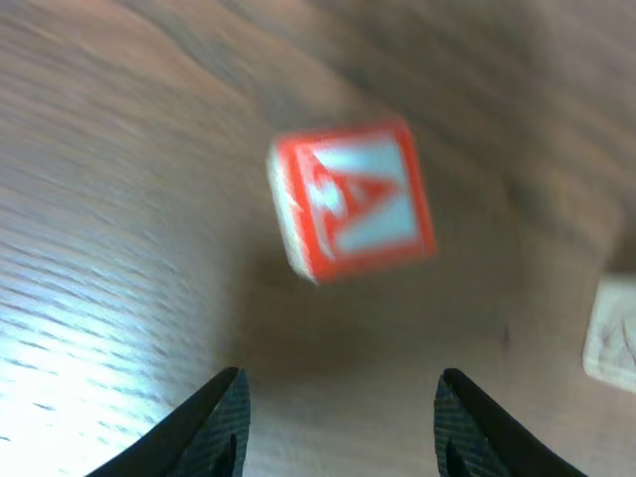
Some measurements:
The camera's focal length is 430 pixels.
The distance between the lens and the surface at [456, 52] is 130 mm.
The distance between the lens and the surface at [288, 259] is 121 mm.
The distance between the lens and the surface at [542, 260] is 135 mm.
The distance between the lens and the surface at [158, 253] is 115 mm.
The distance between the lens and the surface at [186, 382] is 116 mm.
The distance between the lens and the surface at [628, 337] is 122 mm.
